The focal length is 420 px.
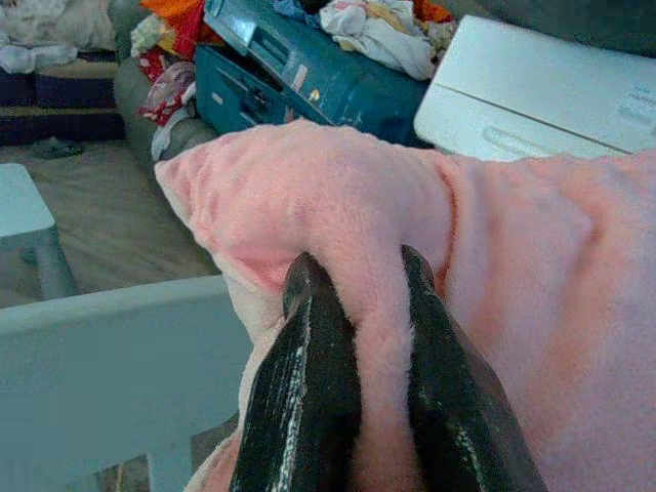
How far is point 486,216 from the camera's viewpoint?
118 mm

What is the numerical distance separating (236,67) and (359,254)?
897mm

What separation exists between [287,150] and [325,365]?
6.4 cm

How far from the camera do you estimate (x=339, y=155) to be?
93 mm

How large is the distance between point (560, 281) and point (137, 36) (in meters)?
1.221

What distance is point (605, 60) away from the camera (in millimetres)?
520

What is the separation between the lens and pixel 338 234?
0.247ft

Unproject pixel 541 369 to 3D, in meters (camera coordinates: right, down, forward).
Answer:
(0.045, 0.026, 0.086)

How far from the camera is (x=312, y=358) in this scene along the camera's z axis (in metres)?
0.060

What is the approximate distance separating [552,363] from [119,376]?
314 millimetres

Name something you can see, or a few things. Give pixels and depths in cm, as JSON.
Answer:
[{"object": "blue suitcase", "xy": [306, 82], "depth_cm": 71.8}]

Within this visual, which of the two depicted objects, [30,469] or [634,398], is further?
[30,469]

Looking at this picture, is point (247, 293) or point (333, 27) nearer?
point (247, 293)

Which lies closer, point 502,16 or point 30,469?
point 30,469

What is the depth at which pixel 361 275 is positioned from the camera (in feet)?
0.228

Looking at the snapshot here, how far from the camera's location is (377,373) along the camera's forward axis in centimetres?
6.2

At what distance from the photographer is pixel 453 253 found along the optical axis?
108mm

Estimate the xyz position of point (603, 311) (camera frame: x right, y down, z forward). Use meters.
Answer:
(0.063, 0.015, 0.094)
